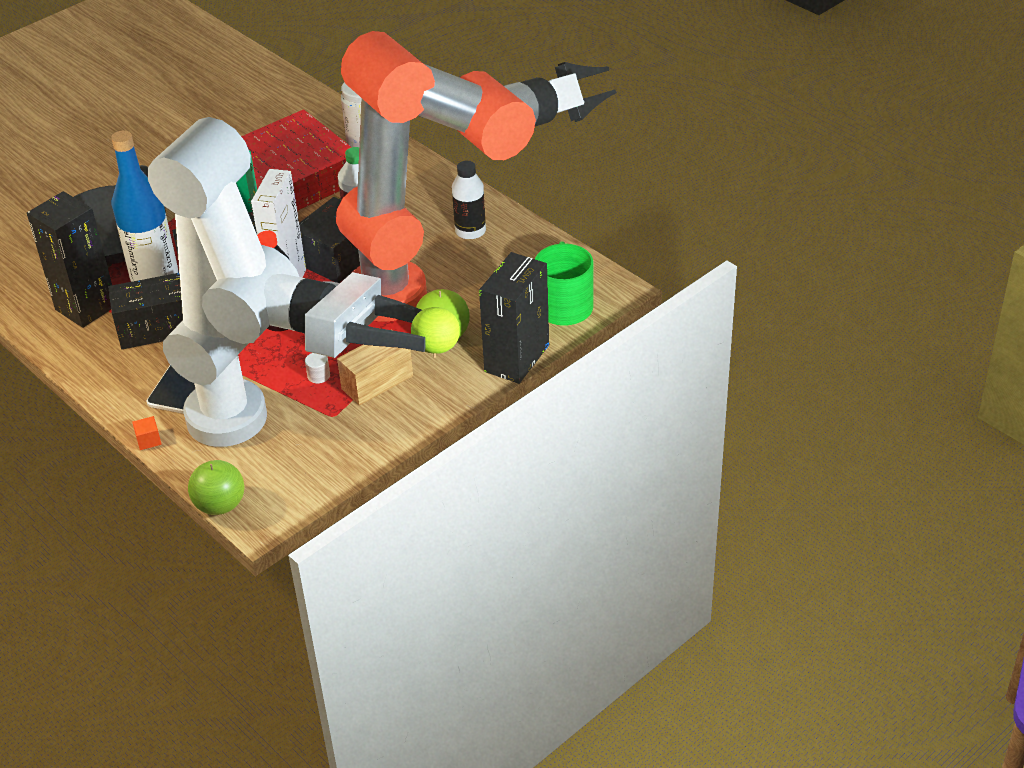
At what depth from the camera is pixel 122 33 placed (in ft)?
10.578

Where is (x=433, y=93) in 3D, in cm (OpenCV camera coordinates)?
(-11.2, -41.4, 234.2)

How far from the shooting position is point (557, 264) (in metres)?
2.567

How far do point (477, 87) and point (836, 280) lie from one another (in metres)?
1.548

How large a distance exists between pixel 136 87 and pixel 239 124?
0.818 feet

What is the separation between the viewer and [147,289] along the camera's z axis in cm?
252.0

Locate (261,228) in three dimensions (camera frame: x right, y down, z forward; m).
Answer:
(-0.382, -0.237, 2.506)

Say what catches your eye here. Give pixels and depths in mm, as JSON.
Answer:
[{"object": "block", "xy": [373, 371], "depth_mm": 2402}]

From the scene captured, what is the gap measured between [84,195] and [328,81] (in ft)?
5.648

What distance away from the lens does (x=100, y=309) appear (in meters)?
2.585

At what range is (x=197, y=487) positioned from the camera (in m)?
2.231

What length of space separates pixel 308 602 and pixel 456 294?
59.9 centimetres

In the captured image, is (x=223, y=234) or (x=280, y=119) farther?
(x=280, y=119)

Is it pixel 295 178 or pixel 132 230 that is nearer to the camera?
pixel 132 230

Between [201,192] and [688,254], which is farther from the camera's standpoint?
[688,254]

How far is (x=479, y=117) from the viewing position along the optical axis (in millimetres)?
2363

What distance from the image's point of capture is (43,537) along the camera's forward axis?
126.67 inches

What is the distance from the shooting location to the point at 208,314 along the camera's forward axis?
2131mm
